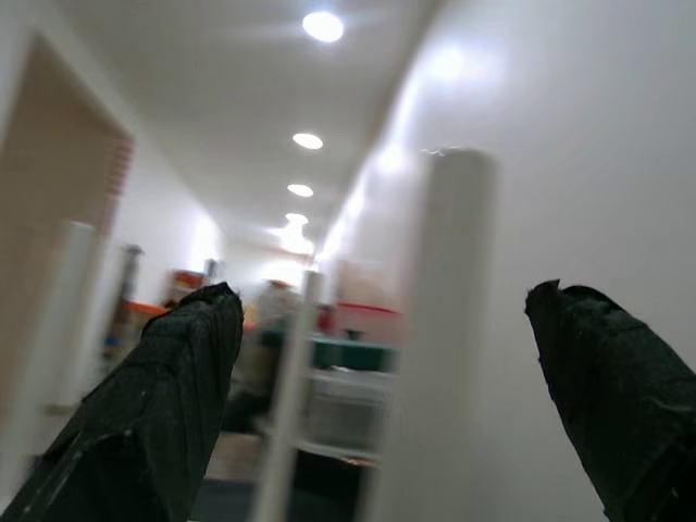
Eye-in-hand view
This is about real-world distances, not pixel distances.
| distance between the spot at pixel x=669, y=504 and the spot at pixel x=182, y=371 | 0.074m. |
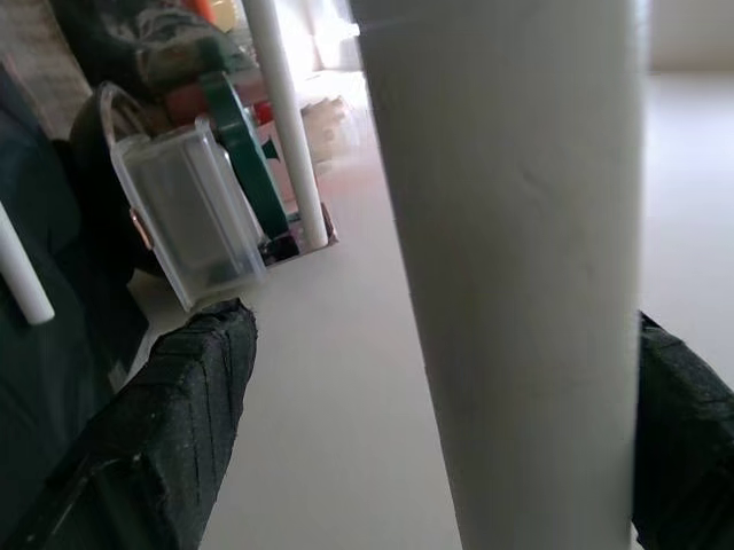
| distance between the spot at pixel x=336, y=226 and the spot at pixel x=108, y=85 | 0.464m. |
